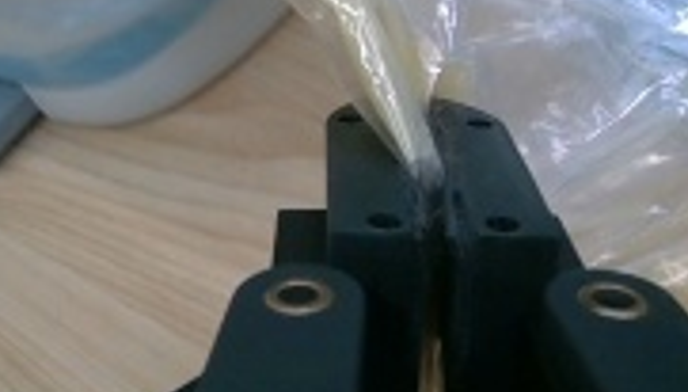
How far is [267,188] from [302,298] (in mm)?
200

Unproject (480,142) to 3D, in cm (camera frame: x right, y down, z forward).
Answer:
(1.7, -0.7, 10.0)

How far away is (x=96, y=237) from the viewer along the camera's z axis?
0.895 ft

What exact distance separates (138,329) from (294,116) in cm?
9.0

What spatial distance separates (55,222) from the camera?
0.278 m

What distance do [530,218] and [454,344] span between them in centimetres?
1.4

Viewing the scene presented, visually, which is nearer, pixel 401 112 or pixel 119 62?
pixel 401 112

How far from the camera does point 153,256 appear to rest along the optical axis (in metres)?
0.266

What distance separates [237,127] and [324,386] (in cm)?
23.3

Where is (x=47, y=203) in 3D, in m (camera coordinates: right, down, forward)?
(-0.101, 0.002, 0.283)

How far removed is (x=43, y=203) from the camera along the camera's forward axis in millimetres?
283

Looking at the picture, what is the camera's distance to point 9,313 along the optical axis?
26.1cm

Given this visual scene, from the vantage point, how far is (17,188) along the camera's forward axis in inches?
11.30

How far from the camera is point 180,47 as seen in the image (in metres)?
0.274

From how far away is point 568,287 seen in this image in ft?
0.249

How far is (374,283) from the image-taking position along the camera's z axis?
0.082m

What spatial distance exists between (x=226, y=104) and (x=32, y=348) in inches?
4.10

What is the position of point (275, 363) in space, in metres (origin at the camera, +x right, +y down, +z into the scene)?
(-0.005, 0.013, 0.066)

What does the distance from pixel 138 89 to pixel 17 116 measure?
47mm
